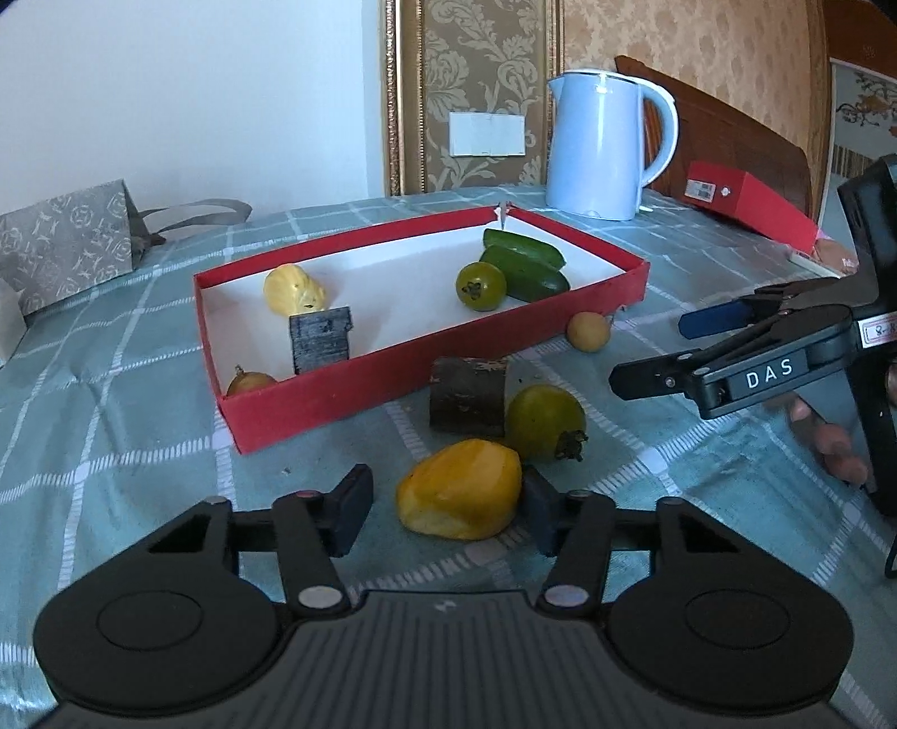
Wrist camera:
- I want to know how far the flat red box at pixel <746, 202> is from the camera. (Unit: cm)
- 58.1 cm
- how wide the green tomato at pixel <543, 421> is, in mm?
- 34 mm
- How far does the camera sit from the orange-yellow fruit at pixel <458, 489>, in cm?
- 13.7 cm
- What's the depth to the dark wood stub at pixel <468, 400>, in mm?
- 179 mm
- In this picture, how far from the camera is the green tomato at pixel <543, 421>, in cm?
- 16.6 cm
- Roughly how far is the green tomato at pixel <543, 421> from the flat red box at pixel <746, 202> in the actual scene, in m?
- 0.745 m
